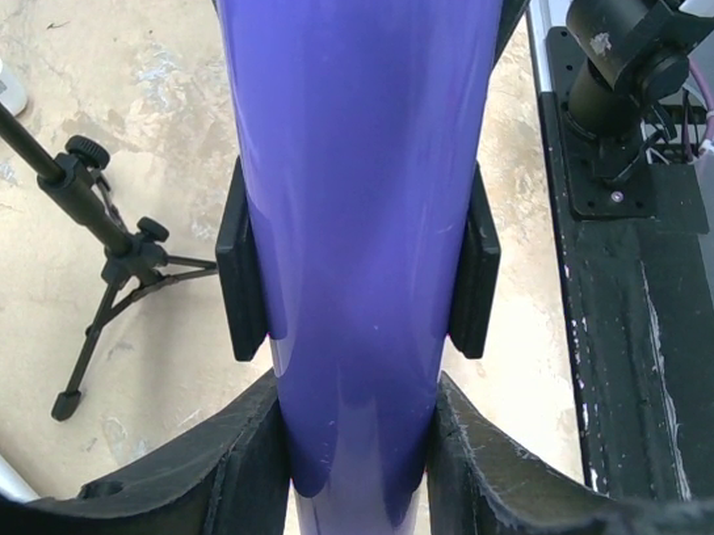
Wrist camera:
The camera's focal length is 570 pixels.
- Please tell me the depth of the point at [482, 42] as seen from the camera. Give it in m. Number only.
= 0.07
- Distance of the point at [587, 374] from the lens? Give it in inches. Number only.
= 16
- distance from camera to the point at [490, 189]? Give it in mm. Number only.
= 472
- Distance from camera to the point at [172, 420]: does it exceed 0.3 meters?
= Yes.
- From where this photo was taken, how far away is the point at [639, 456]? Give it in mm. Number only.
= 379
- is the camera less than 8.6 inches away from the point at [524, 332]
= No.
